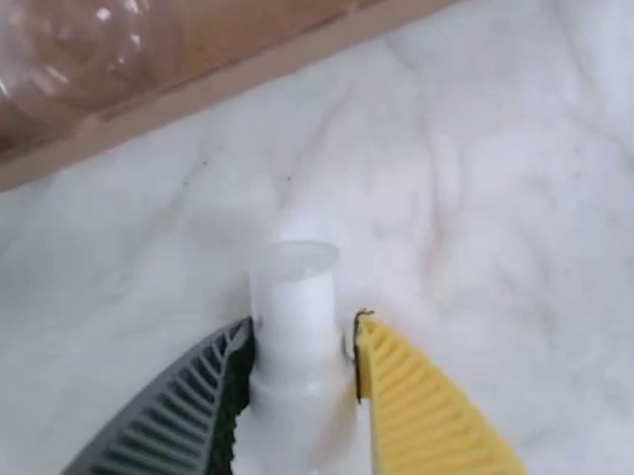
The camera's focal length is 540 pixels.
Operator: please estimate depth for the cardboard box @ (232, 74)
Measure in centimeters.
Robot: 13.3 centimeters
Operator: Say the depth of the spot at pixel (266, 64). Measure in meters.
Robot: 0.134 meters
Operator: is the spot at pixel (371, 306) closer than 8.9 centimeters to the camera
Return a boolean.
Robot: False
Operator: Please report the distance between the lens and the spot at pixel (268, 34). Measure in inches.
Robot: 5.3 inches
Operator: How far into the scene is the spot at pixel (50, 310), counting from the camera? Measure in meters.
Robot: 0.137 meters
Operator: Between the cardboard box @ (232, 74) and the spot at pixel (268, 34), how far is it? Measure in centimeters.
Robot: 1.4 centimeters
